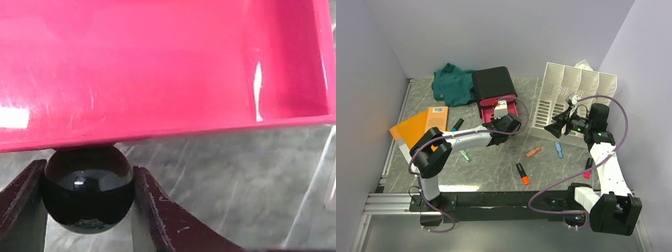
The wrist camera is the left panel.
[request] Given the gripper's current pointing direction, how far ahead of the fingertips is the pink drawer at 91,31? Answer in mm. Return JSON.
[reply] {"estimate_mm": 46}
